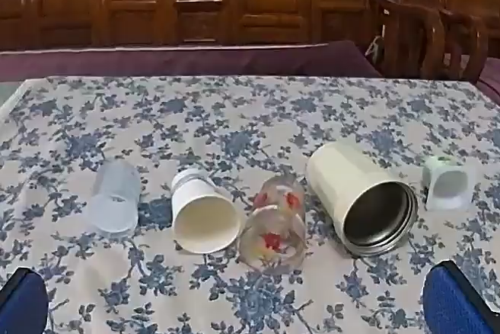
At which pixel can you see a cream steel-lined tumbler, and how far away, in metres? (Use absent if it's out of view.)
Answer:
<364, 197>, 0.481 m
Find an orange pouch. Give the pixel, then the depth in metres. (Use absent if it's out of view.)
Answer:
absent
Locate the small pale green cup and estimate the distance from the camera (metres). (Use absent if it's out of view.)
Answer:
<447, 184>, 0.541 m
